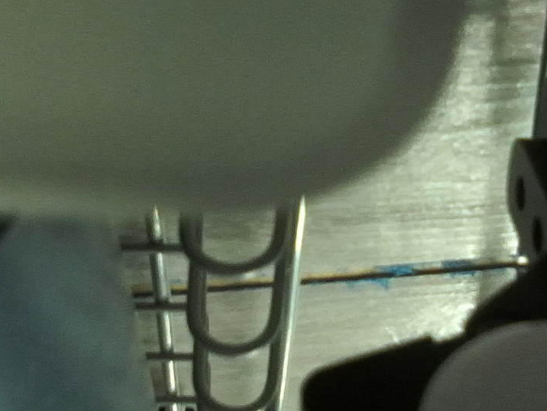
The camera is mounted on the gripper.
Relative to the camera, the point at (x=424, y=359) sits at a depth of 104 millimetres.
Measured from the camera, the closer of the point at (x=416, y=141) and the point at (x=347, y=297) is the point at (x=416, y=141).
The point at (x=467, y=150) lies at roughly 213 millimetres from the camera.
Measured point to point, the point at (x=346, y=288) and the point at (x=326, y=333) are 26 millimetres apart.
Between the point at (x=370, y=334) and the point at (x=467, y=150), the distance is 88 millimetres.
